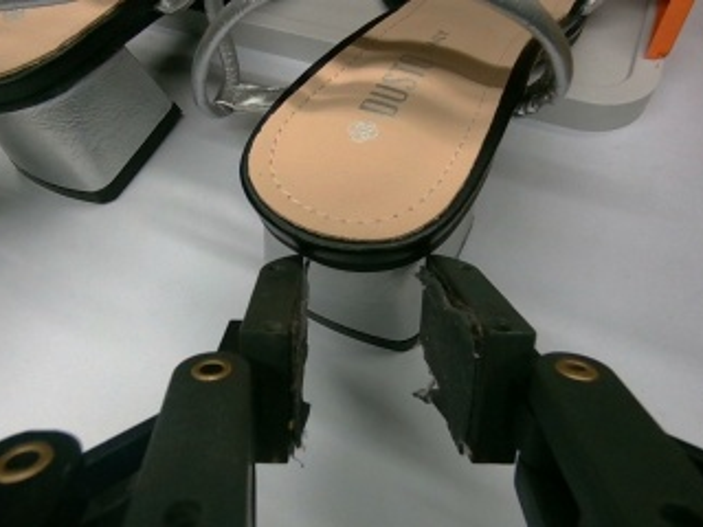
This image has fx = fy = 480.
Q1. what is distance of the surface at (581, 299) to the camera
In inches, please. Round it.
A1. Around 6 inches

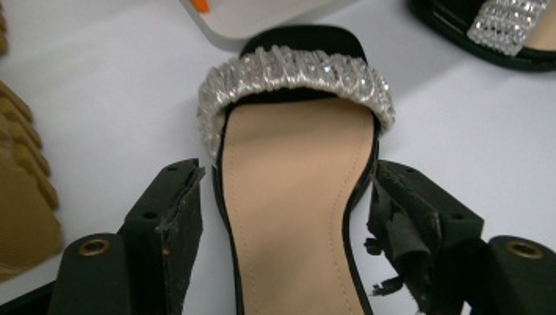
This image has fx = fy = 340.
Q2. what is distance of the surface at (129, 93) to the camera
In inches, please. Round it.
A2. Around 8 inches

